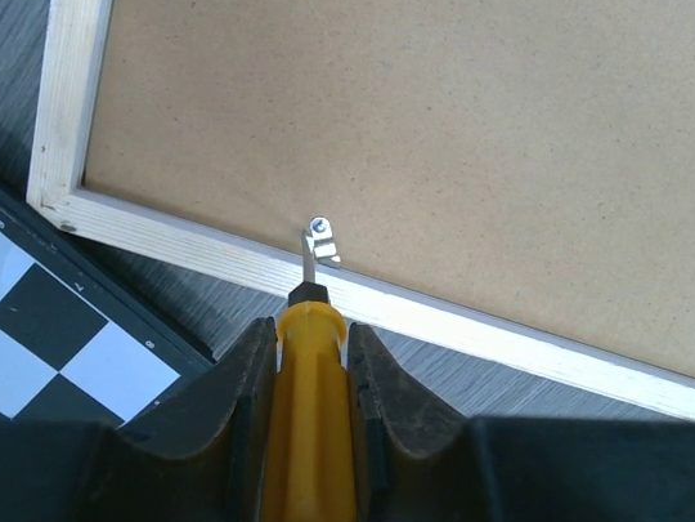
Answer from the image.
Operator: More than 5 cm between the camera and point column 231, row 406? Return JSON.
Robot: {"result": true}
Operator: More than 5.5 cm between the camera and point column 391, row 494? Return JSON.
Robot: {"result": false}
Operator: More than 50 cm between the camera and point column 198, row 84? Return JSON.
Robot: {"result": false}
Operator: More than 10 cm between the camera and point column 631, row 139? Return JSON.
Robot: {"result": true}
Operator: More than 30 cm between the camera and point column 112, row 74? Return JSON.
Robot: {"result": false}
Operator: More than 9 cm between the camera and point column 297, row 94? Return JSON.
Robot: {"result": true}
